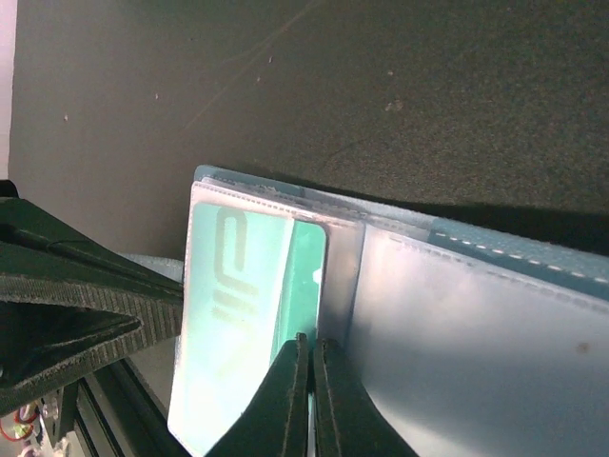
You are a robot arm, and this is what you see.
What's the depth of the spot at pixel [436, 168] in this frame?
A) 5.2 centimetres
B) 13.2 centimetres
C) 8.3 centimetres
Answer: C) 8.3 centimetres
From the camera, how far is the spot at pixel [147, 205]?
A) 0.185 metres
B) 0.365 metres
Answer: A) 0.185 metres
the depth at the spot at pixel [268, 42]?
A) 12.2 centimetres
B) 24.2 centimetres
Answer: A) 12.2 centimetres
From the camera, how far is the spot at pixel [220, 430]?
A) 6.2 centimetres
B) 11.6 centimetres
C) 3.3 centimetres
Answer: B) 11.6 centimetres
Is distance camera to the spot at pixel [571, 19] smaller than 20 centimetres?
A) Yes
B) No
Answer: A) Yes
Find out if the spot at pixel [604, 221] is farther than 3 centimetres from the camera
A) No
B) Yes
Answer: B) Yes
